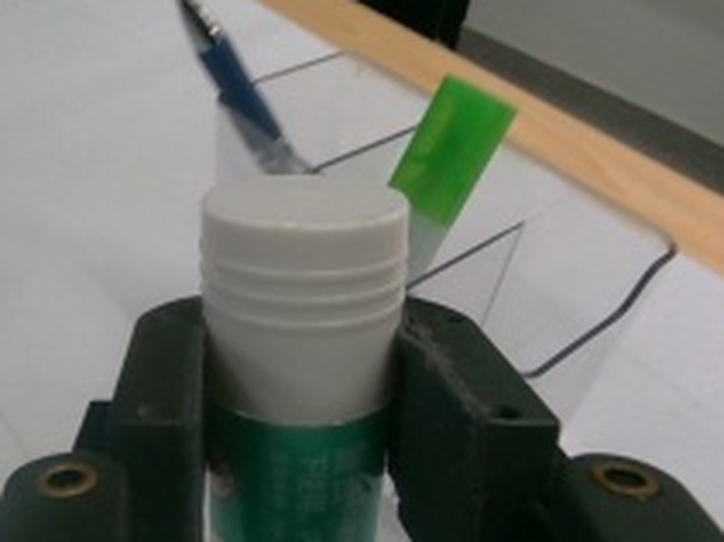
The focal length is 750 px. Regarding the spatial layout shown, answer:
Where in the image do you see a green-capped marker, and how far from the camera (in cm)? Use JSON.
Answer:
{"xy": [440, 159], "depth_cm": 23.5}

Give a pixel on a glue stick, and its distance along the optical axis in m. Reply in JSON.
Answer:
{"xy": [296, 475], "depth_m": 0.091}

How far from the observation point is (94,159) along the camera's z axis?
369mm

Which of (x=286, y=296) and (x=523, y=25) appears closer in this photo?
(x=286, y=296)

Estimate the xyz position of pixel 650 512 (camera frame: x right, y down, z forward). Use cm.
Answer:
(2.5, 2.2, 7.0)

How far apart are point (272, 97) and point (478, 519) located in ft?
0.65

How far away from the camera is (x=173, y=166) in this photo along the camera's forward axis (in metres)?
0.38

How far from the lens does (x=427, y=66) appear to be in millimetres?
538

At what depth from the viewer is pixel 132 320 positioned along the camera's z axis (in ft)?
0.95

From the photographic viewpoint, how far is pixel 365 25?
57.2 centimetres

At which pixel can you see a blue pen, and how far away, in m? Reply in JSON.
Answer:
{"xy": [238, 87], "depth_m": 0.227}

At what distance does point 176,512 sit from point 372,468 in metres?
0.03

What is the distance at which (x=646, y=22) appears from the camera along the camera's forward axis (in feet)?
5.46

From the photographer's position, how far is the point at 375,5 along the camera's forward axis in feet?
4.98

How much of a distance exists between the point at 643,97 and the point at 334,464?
1.78 m

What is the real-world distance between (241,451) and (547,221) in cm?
16.4

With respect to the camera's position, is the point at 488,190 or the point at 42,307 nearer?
the point at 488,190

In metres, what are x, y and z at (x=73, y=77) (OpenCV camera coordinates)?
(-0.171, -0.115, 0.426)

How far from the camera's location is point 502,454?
76mm
